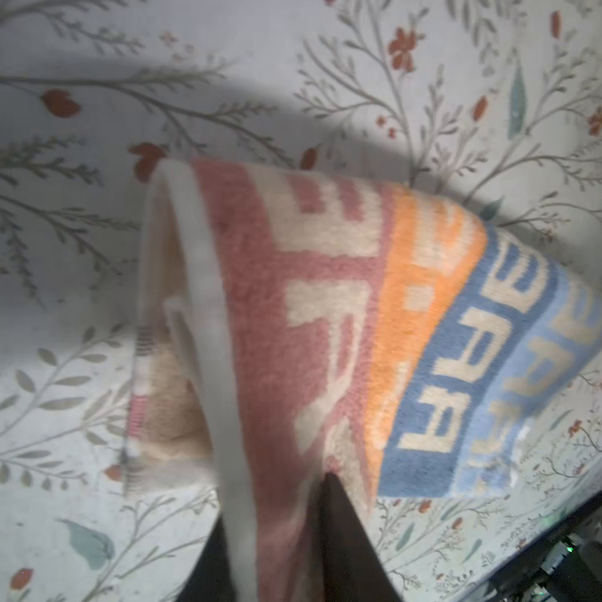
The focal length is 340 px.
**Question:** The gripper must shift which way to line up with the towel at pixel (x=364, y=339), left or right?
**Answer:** The side of the gripper that the towel at pixel (x=364, y=339) is on is the right.

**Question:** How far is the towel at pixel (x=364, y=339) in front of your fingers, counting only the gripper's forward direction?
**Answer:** The approach-axis offset between the TCP and the towel at pixel (x=364, y=339) is 3.8 cm.

